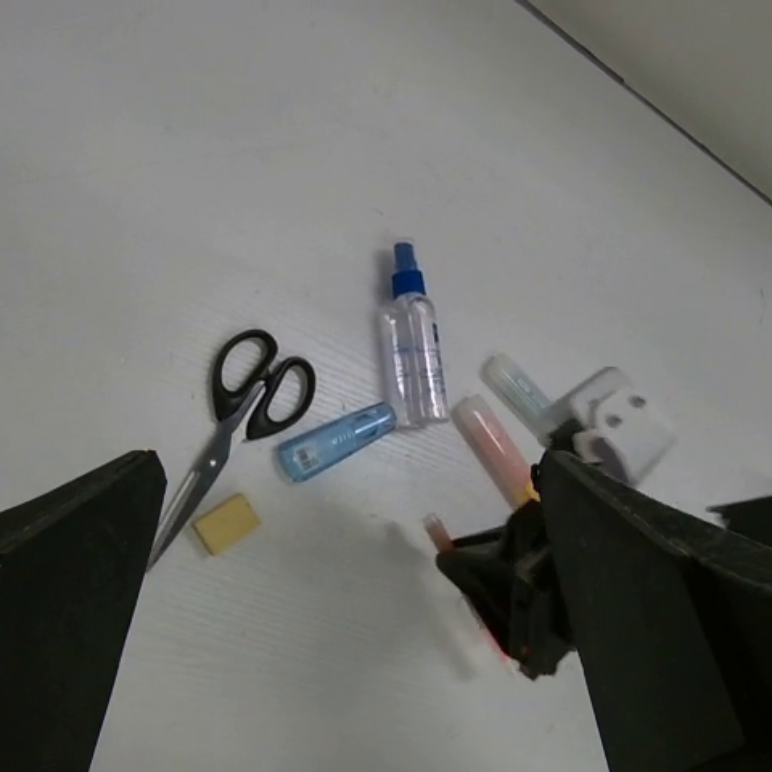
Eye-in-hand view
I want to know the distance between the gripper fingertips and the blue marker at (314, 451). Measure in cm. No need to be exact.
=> About 24 centimeters
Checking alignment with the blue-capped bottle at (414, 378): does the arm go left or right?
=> Right
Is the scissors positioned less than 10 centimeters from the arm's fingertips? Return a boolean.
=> False
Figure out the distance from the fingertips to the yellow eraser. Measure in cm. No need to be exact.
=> About 23 centimeters
